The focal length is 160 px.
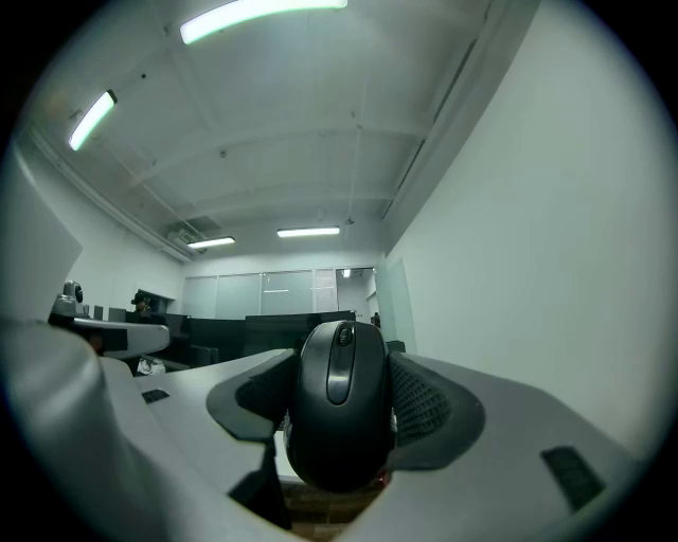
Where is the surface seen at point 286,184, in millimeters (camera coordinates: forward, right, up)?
(3133, -1180, 1893)

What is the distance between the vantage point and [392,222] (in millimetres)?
4012

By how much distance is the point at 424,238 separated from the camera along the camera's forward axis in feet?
7.24

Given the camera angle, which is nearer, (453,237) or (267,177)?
(453,237)

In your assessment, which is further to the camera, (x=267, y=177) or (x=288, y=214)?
(x=288, y=214)

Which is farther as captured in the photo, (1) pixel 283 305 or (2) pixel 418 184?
(1) pixel 283 305

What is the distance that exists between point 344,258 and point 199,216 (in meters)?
3.90

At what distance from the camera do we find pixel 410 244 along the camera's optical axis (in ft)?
8.64

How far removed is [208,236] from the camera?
4.09 metres

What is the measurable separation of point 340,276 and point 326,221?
156.0cm

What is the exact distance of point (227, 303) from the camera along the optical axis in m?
3.68

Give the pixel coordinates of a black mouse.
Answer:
[339,415]

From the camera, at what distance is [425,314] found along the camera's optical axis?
7.261 feet

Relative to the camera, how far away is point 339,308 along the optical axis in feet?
12.86

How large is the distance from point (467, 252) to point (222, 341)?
241.9 centimetres

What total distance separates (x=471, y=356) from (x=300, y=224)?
4499mm

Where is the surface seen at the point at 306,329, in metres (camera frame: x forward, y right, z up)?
(0.885, -0.198, -0.336)

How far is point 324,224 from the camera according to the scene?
167.59 inches
